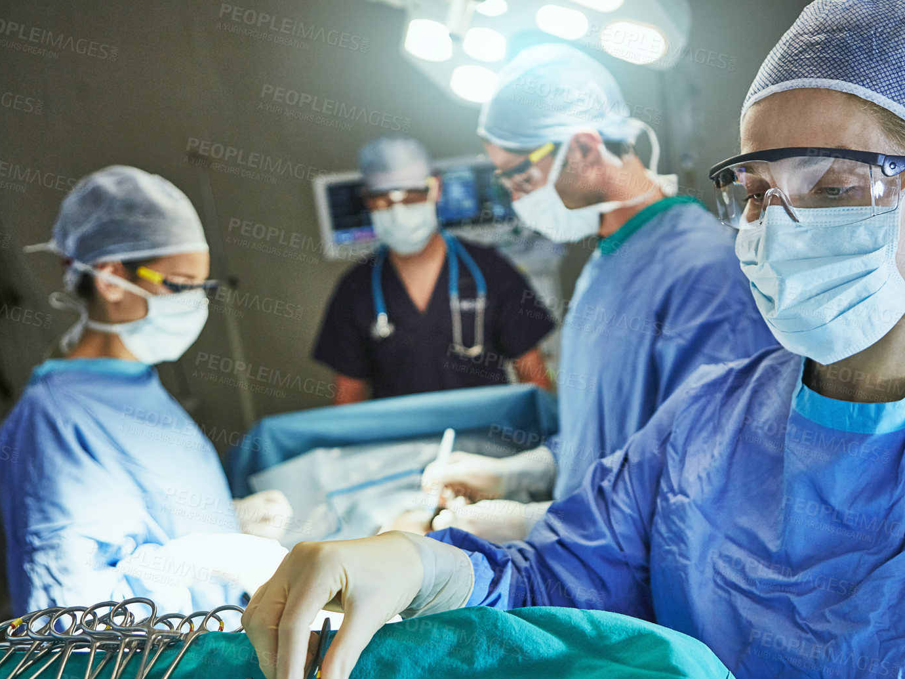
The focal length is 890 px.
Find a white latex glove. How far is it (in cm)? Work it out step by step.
Pixel: (349, 592)
Edge pixels: (254, 647), (459, 549)
Size in the image = sqrt((459 - 254)^2 + (647 - 549)^2) = 227 px
Actual size ≈ 14.7 cm
Distance from the camera = focal length * actual size / size in the image = 890 * 14.7 / 227 = 57.6 cm
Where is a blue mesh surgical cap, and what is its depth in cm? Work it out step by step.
Pixel: (124, 221)
Edge pixels: (26, 248), (199, 216)
Size in the image = sqrt((199 - 26)^2 + (248 - 216)^2) = 176 px
Actual size ≈ 20.7 cm
Distance from the camera = focal length * actual size / size in the image = 890 * 20.7 / 176 = 104.7 cm
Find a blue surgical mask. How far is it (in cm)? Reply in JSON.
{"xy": [827, 279], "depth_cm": 66.7}
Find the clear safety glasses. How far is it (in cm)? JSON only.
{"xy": [811, 184], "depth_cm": 65.4}
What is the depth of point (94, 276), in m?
1.052
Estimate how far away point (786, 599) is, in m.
0.666
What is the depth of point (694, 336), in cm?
101.6
